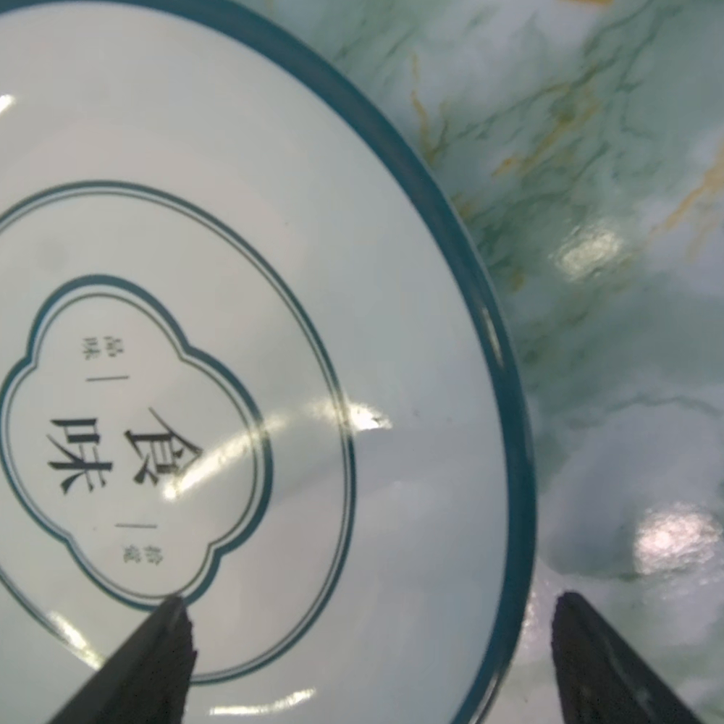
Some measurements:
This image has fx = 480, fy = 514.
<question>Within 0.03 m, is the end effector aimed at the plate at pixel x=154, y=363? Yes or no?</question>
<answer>no</answer>
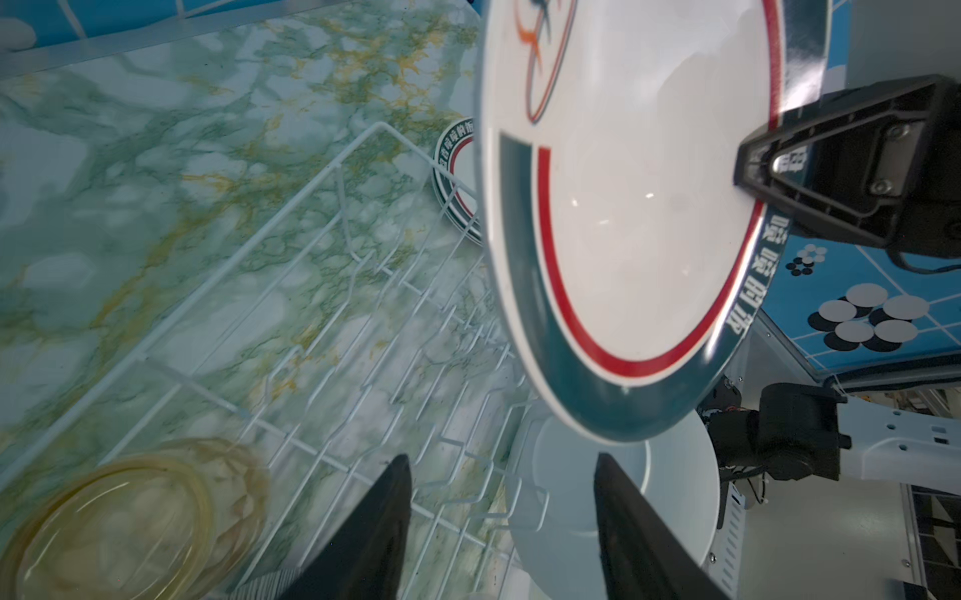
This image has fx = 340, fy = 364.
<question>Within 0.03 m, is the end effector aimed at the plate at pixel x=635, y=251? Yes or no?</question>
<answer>no</answer>
